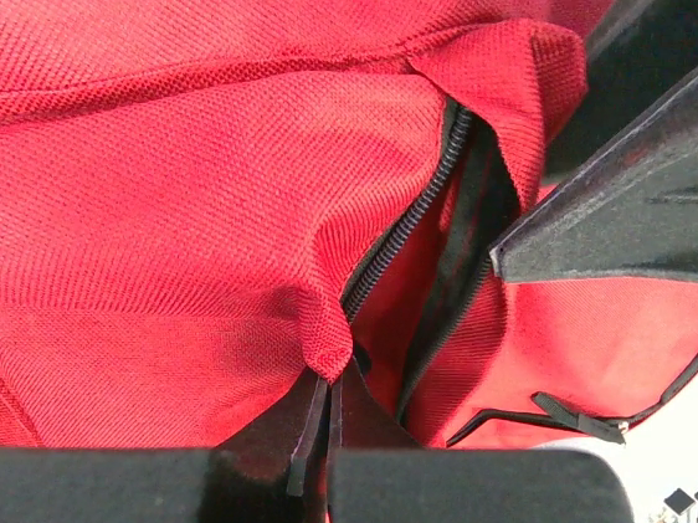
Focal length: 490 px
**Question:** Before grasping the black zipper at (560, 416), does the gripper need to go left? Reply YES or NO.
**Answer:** NO

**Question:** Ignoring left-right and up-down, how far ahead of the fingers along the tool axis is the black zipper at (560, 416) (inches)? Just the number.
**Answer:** 2.0

